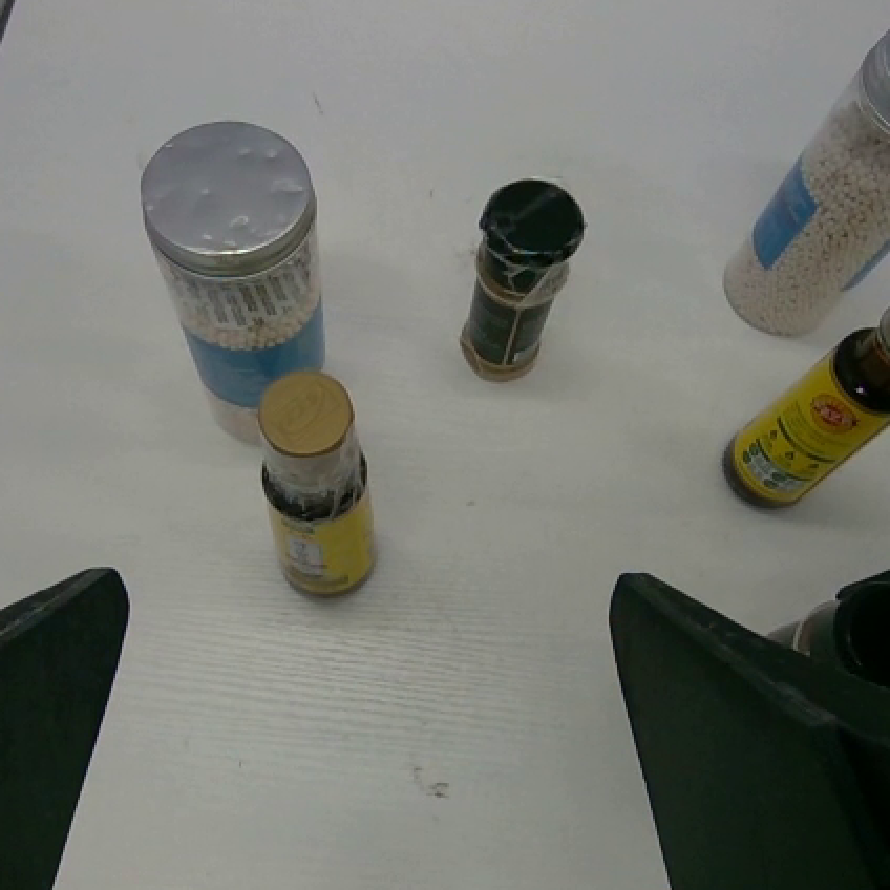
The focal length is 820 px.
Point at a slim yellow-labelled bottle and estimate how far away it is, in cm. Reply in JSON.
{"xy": [872, 376], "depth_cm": 29.6}
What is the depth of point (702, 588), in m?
0.380
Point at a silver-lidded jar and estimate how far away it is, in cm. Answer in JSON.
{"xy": [227, 187], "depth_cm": 26.8}
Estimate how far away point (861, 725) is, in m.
0.078
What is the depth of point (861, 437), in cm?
32.1
